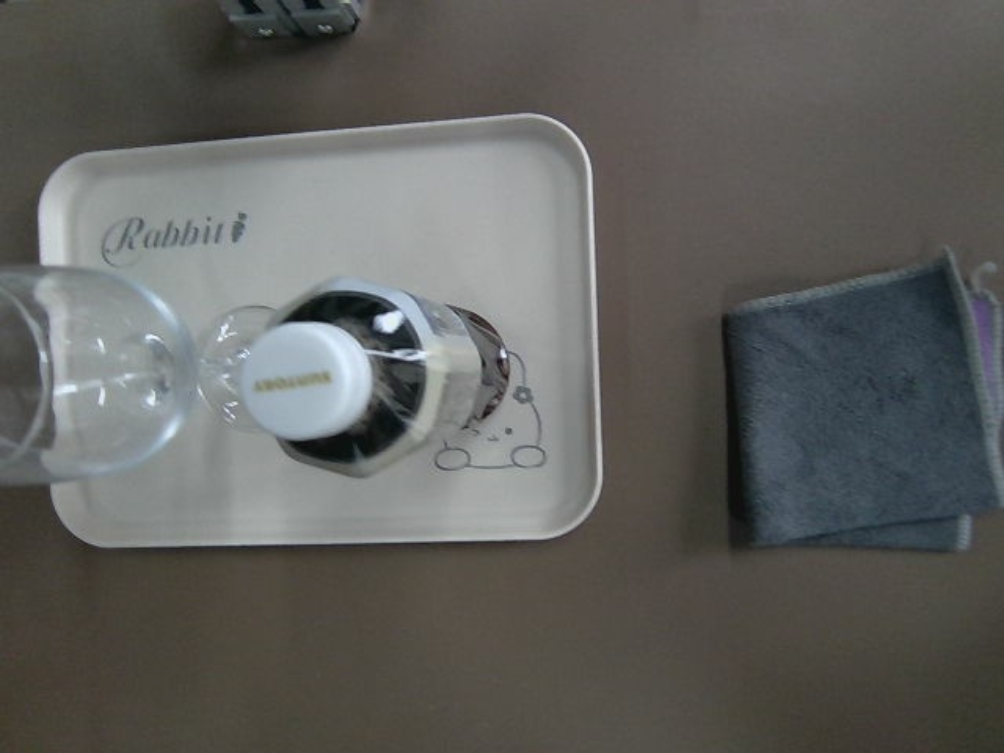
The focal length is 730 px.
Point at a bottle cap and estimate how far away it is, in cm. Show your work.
Location: (319, 407)
Edges: (240, 381), (371, 381)
Size in the image = 371 - 240 = 131 px
Physical size ≈ 3.7 cm
Distance from the camera = focal length × physical size / size in the image = 730 × 3.7 / 131 = 20.6 cm
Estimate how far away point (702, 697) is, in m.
0.376
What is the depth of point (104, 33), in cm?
41.5
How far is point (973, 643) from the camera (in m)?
0.358
